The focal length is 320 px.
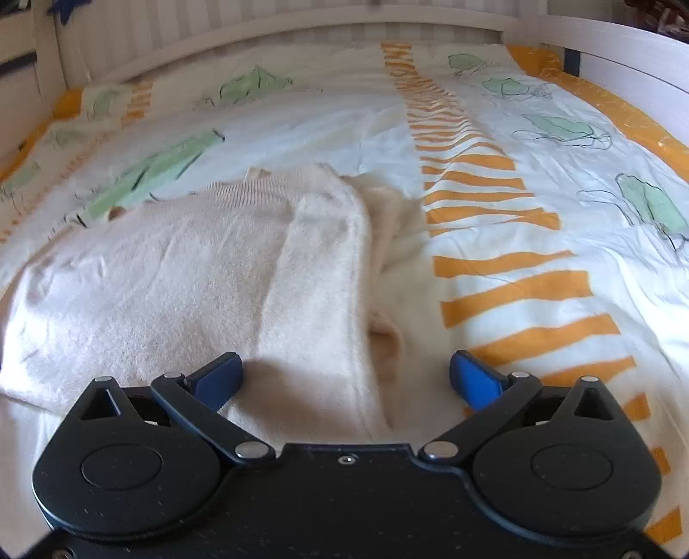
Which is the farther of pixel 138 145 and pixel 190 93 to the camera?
pixel 190 93

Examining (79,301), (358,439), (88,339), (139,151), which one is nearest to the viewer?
(358,439)

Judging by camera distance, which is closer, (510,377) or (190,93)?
(510,377)

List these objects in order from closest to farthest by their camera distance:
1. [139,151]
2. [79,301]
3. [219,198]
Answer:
1. [79,301]
2. [219,198]
3. [139,151]

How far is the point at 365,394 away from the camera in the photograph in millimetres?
124

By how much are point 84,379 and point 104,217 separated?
0.812 ft

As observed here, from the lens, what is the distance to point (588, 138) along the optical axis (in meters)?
0.36

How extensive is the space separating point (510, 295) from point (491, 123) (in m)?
0.37

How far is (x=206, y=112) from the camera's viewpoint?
65.4 cm

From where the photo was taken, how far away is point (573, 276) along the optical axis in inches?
6.24

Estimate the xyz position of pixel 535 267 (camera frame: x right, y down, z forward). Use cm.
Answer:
(11.1, -0.9, 16.9)

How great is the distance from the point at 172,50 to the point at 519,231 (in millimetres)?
1251

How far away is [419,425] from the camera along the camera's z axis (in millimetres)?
115

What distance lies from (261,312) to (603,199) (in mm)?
298

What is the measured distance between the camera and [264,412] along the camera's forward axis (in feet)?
0.40

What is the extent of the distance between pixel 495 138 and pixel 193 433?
0.41m

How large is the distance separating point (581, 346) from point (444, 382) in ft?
0.25

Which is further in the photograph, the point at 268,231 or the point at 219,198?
the point at 219,198

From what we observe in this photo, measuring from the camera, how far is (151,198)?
12.44 inches

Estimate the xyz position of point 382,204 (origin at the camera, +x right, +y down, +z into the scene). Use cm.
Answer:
(2.4, -5.5, 21.9)

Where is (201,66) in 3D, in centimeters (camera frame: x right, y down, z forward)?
(-47.6, -69.7, 78.4)

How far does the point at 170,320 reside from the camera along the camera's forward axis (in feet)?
0.54

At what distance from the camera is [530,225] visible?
0.19 metres
